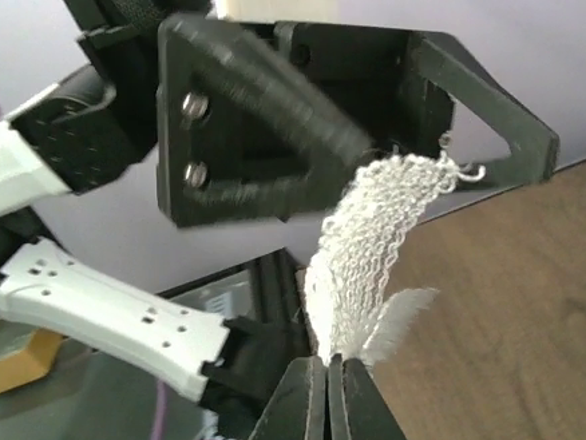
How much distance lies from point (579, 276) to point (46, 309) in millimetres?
532

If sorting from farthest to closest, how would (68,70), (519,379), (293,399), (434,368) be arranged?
(68,70), (434,368), (519,379), (293,399)

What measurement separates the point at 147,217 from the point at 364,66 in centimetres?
58.7

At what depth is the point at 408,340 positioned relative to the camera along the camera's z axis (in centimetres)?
57.8

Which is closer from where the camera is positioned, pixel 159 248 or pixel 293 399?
pixel 293 399

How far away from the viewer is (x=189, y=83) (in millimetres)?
153

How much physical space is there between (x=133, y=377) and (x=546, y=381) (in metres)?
0.492

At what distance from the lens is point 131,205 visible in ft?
2.359

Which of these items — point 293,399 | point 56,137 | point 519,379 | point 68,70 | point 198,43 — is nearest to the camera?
point 293,399

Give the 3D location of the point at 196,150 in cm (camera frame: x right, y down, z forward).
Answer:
(-3.0, -2.2, 16.2)

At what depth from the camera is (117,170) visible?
29.5 centimetres

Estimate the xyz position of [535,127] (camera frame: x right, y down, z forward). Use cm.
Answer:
(7.3, -2.8, 15.2)

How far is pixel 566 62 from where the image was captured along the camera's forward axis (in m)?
0.685

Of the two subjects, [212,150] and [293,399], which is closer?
[293,399]

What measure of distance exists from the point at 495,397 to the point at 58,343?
61.7 cm

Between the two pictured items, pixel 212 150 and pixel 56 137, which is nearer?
pixel 212 150

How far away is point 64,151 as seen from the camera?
0.985 ft

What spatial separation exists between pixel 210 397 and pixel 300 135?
370 mm

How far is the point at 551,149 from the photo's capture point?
0.150m

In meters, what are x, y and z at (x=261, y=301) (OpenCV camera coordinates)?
(-0.042, 0.109, 0.710)

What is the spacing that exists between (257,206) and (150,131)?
0.158 m

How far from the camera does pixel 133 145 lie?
0.280 metres

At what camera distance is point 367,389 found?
3.07 inches
